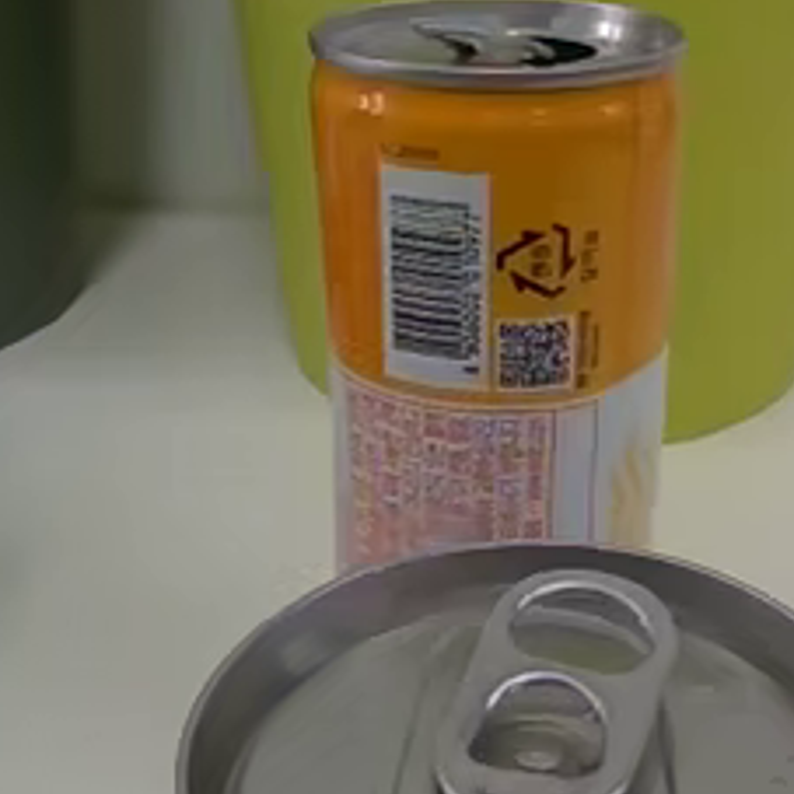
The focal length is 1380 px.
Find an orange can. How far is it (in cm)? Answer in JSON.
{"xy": [498, 236], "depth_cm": 17.6}
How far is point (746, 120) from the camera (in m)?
0.333
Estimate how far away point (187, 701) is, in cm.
26.7
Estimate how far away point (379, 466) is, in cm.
19.8
